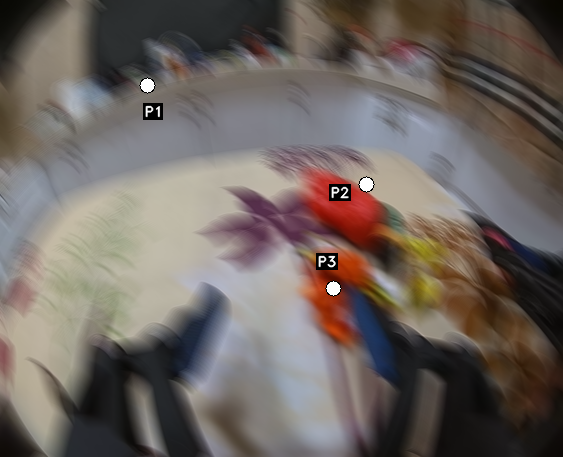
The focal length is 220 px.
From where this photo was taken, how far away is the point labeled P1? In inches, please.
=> approx. 38.1 inches
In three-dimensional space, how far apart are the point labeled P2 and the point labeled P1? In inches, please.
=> approx. 61.5 inches
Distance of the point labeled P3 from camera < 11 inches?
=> yes
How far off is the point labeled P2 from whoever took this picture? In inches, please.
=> approx. 11.0 inches
